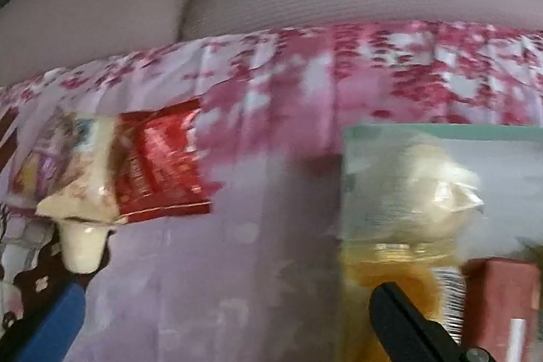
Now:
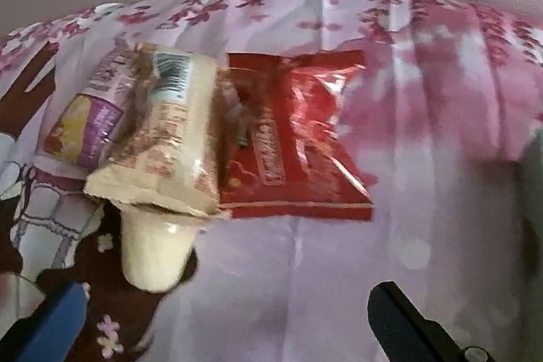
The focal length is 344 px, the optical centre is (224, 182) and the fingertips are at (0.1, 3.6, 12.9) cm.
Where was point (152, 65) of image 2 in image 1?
[73, 127]
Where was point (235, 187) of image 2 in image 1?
[125, 201]
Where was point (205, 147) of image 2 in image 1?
[106, 178]
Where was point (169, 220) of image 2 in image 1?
[87, 226]
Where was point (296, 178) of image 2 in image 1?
[157, 191]
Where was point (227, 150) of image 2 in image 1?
[119, 178]
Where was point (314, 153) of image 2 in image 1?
[165, 174]
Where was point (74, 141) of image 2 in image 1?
[30, 184]
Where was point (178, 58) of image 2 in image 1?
[88, 121]
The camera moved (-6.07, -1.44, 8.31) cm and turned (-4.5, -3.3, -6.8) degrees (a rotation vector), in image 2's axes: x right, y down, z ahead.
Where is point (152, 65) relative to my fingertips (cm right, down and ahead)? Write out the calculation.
Same point in image 1: (73, 127)
Lens distortion: too large to triangulate
Estimated depth: about 17.3 cm
Right of the camera: about -3.9 cm
Down from the camera: about -6.2 cm
Offset = (right, down, depth) - fingertips = (-3.9, -6.2, 17.3) - (0.1, 3.6, 12.9) = (-4.0, -9.8, 4.4) cm
If I closed now, would that point be between the fingertips? no
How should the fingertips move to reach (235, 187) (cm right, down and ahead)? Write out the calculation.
Same point in image 1: (125, 201)
Lens distortion: small
Corrected for the turn = (125, 201) rotated by (4.5, 3.3, 6.8) degrees = (146, 163)
Parallax in x = 146 - 235 = -89 px
Pixels from centre = 146 - 224 = -78 px
Depth = (focal length * move right - pixels from centre * move ahead) / parallax = (344 * (-6.07) - (-78) * 8.31) / (-89) = (-2088.08 - (-648.18)) / (-89) = -1439.9 / (-89) = 16.2 cm
Right of the camera = (x - centre x) * depth / focal length = (235 - 224) * 16.2 / 344 = 0.5 cm
Down from the camera = (y - centre y) * depth / focal length = (187 - 182) * 16.2 / 344 = 0.2 cm
Offset = (right, down, depth) - fingertips = (0.5, 0.2, 16.2) - (0.1, 3.6, 12.9) = (0.4, -3.4, 3.3) cm
If I closed now, would that point be between the fingertips? no
